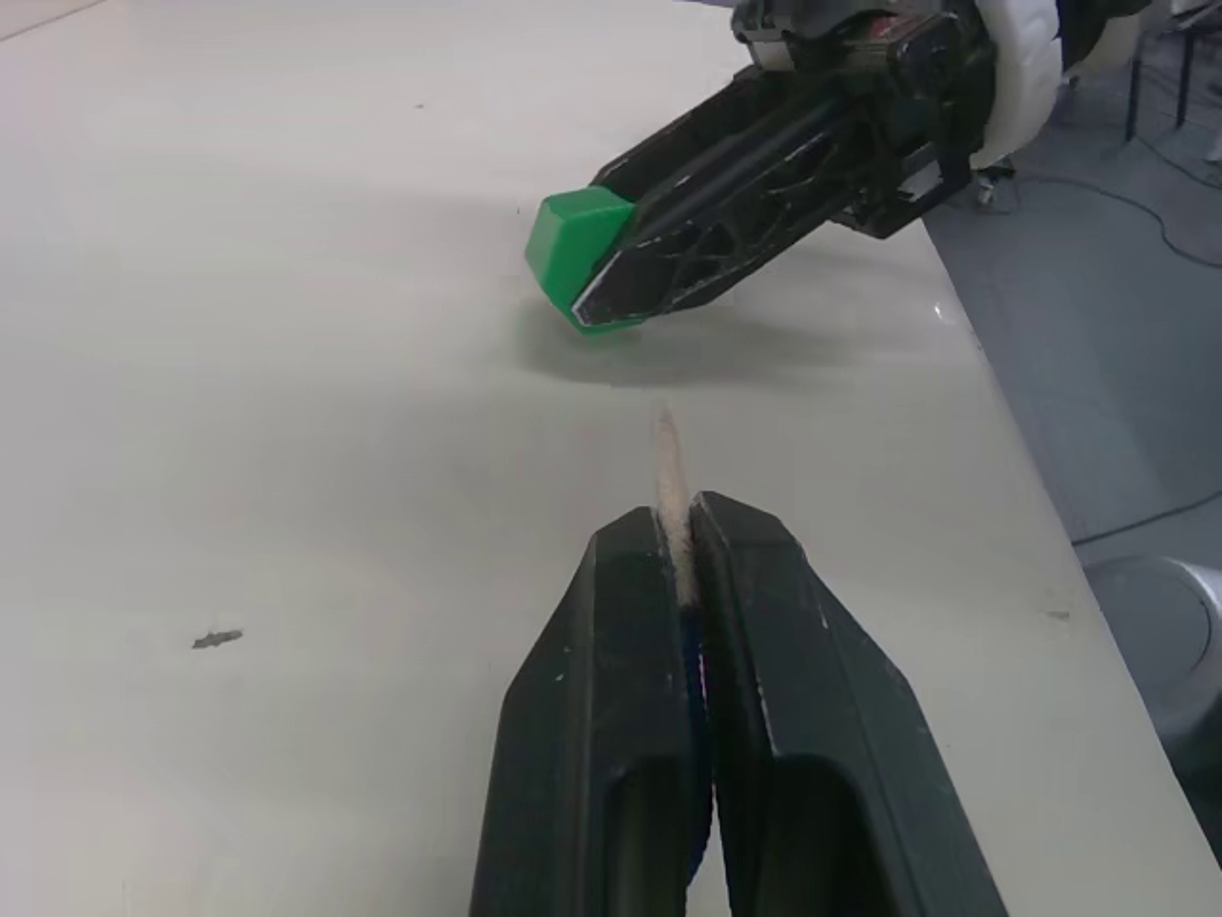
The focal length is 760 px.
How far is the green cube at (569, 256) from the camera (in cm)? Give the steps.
Actual size ≈ 3.1 cm
Endpoints: (553, 306), (593, 186)
Apparent size = √((593 - 553)² + (306 - 186)²) = 126 px
Depth = focal length × actual size / apparent size = 760 × 3.1 / 126 = 18.7 cm
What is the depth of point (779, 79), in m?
0.185
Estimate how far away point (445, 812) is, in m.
0.104
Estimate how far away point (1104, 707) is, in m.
0.131
